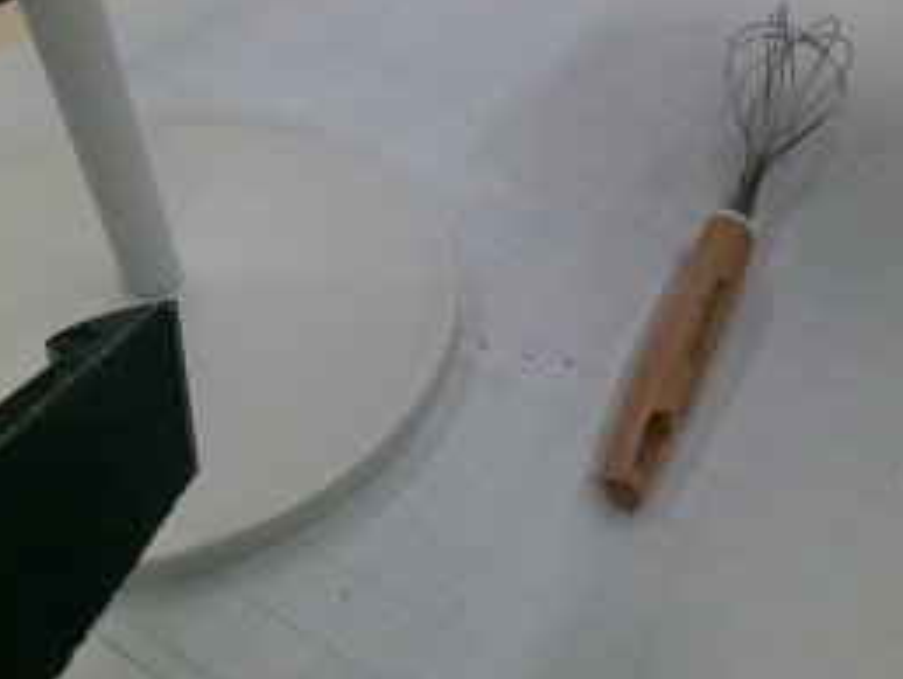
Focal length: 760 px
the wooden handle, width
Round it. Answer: 2cm
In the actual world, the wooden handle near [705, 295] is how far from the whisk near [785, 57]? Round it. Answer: 23cm
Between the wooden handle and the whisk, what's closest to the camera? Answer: The wooden handle
